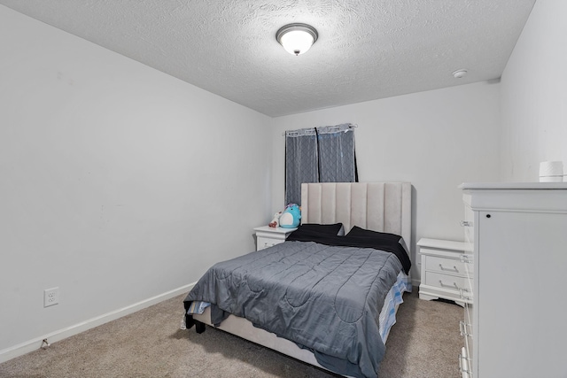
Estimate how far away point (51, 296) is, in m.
2.012
